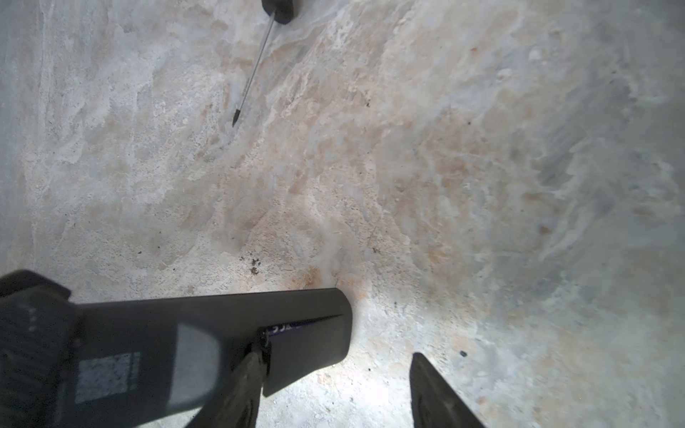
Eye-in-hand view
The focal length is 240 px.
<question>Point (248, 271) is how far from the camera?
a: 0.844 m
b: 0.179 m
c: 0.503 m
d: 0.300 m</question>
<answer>b</answer>
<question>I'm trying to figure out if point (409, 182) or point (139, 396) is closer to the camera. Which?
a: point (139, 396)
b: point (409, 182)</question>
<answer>a</answer>
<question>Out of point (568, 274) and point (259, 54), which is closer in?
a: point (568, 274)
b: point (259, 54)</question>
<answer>a</answer>
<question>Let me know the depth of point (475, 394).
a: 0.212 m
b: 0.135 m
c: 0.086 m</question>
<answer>b</answer>
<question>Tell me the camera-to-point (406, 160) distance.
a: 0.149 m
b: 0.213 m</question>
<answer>a</answer>
